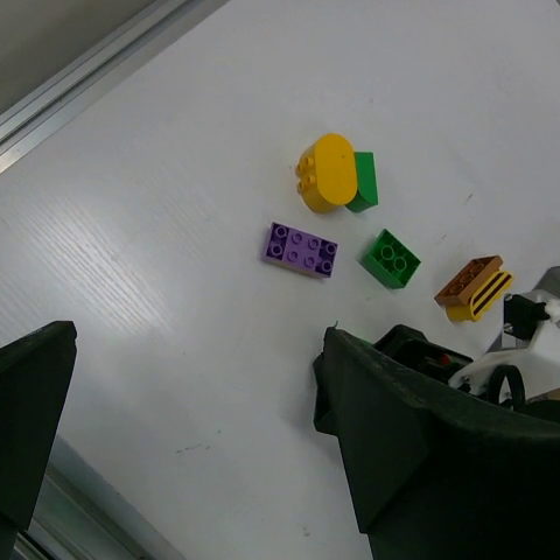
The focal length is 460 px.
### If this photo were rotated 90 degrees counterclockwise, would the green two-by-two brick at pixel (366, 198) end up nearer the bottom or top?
Top.

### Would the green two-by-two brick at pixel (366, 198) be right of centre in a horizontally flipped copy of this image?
No.

